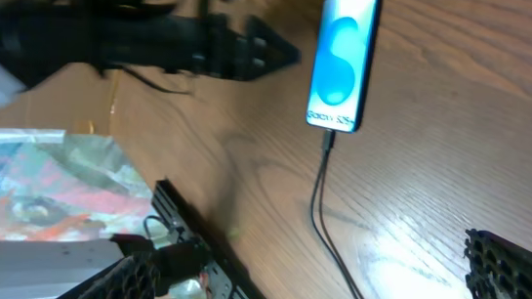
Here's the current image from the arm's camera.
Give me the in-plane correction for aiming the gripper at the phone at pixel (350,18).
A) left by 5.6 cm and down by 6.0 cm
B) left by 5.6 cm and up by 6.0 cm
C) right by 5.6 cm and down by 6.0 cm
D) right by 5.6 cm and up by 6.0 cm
D)
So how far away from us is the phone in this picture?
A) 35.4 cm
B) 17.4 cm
A)
